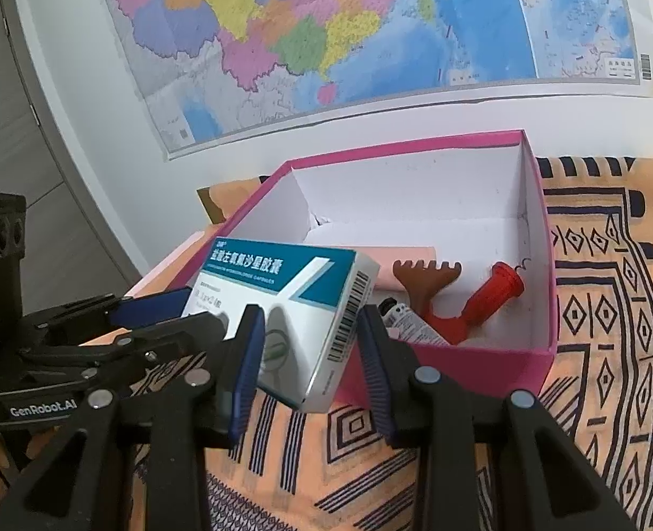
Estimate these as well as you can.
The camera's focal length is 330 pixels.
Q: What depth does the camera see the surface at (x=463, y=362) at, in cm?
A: 14.2 centimetres.
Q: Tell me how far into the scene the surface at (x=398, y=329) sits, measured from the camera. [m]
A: 0.239 metres.
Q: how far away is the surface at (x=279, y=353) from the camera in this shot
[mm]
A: 128 millimetres.
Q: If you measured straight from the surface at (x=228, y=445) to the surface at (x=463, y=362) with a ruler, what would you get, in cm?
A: 11.4 centimetres.
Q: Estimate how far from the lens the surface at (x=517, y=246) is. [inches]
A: 11.7 inches.
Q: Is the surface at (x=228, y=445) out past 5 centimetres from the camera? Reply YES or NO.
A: YES.
